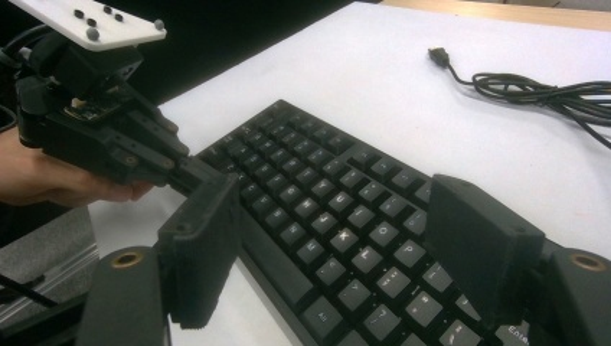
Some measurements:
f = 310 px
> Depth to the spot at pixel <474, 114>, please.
27.1 centimeters from the camera.
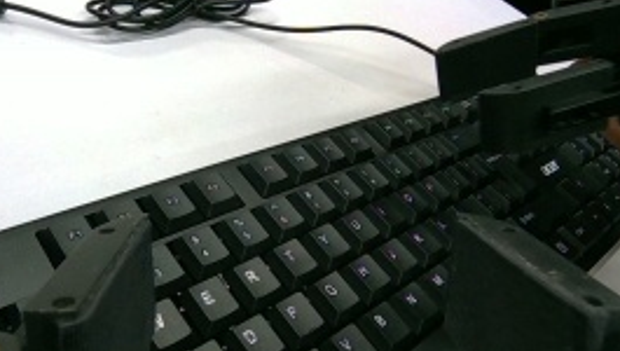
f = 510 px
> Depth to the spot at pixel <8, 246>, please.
15.0 centimeters from the camera.
